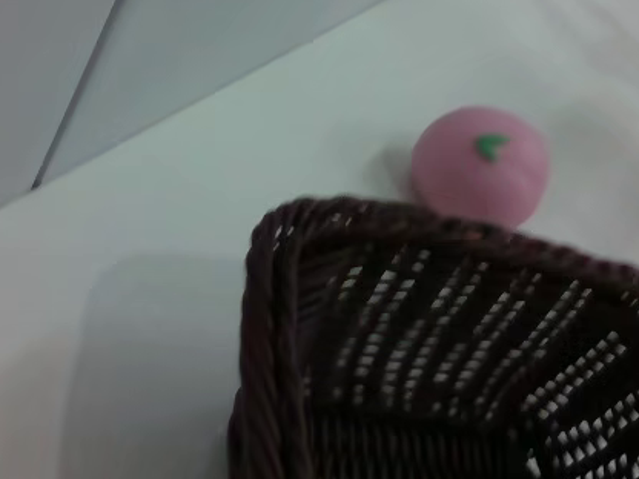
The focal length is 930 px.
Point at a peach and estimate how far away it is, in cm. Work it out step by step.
Position in the image: (478, 163)
Edges: (414, 148), (547, 178)
Size in pixels = sqrt((547 - 414)^2 + (178 - 148)^2) = 136 px
Real size ≈ 6.5 cm
Depth = focal length * real size / size in pixels = 930 * 6.5 / 136 = 44.4 cm
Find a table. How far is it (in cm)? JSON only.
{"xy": [106, 255], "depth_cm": 38.2}
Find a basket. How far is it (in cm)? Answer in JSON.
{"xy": [460, 363], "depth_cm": 36.7}
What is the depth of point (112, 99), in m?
0.382
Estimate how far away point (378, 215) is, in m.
0.313
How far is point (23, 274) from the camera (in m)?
0.361
